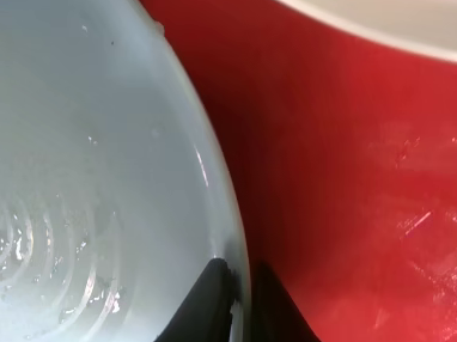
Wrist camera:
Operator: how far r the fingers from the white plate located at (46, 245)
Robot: 6 cm
